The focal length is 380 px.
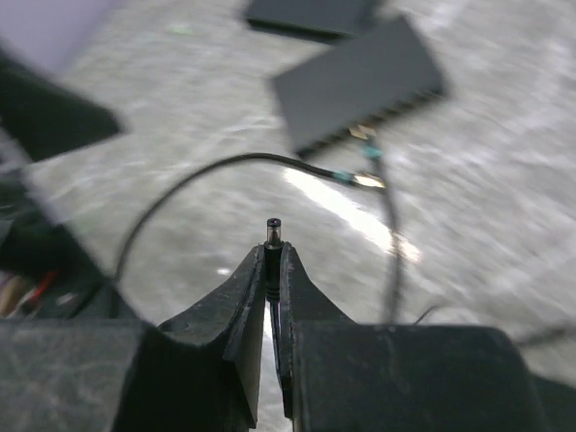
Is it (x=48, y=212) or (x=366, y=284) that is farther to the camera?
(x=48, y=212)

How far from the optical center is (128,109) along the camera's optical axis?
1.692ft

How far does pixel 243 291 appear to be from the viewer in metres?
0.096

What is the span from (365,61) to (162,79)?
0.284 metres

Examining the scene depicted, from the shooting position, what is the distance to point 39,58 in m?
0.604

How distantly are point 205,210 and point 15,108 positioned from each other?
231mm

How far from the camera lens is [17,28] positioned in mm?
563

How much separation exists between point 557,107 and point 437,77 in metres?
0.104

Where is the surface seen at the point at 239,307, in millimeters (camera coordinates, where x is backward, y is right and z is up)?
(-86, -11, -21)

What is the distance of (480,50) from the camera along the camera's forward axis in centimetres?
36.5

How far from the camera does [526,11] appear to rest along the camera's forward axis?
14.22 inches

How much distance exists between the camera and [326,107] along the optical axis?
377 millimetres

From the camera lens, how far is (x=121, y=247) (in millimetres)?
446

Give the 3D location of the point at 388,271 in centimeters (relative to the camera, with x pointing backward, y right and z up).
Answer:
(-33.3, 8.8, -4.8)

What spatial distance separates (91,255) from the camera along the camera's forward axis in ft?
1.504

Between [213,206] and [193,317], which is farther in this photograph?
[213,206]

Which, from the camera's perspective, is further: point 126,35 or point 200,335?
point 126,35

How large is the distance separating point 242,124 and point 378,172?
0.170 meters

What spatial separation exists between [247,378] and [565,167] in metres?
0.340

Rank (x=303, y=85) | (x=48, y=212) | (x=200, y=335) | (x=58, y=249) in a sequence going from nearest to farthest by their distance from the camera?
1. (x=200, y=335)
2. (x=303, y=85)
3. (x=58, y=249)
4. (x=48, y=212)

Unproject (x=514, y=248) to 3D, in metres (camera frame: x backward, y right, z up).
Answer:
(-0.304, 0.182, -0.026)

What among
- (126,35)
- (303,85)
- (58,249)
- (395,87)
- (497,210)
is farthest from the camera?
(126,35)

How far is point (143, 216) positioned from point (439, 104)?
34.5 centimetres
